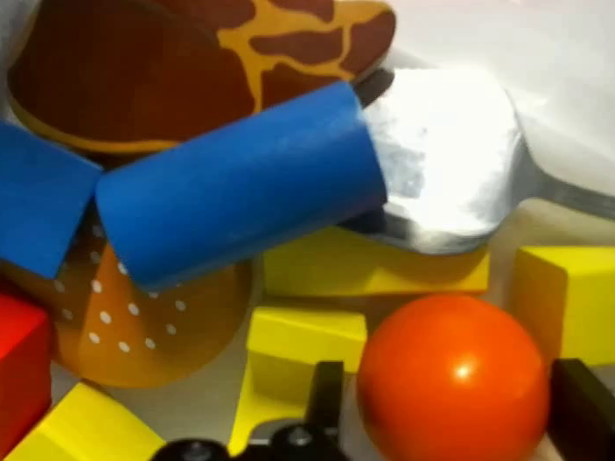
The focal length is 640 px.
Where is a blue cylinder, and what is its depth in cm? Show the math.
Pixel: (270, 178)
Endpoints: (109, 240), (370, 140)
Size in pixels = √((370 − 109)² + (240 − 140)²) = 280 px
Physical size ≈ 5.7 cm
Distance from the camera = focal length × physical size / size in pixels = 640 × 5.7 / 280 = 13.0 cm
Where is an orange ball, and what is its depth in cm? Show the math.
Pixel: (453, 373)
Endpoints: (377, 330), (531, 453)
Size in pixels = √((531 − 377)² + (453 − 330)²) = 197 px
Physical size ≈ 4.8 cm
Distance from the camera = focal length × physical size / size in pixels = 640 × 4.8 / 197 = 15.6 cm
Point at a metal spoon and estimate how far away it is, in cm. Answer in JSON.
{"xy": [460, 167], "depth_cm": 15.5}
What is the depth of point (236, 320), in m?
0.177
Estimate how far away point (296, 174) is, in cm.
13.2
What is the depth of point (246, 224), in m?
0.134
